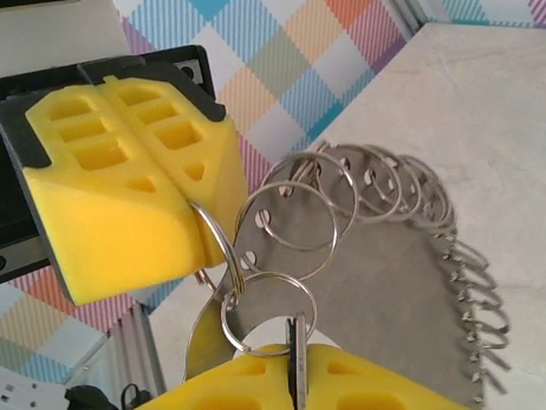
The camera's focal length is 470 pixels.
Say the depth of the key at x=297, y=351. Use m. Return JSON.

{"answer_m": 0.080}

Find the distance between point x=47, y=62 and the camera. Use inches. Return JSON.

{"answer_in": 5.5}

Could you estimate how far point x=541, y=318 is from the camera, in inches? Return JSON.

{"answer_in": 15.0}

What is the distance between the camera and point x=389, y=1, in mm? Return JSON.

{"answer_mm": 820}

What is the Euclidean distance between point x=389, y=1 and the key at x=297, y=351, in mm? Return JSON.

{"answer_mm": 862}

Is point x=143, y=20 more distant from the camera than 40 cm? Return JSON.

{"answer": true}

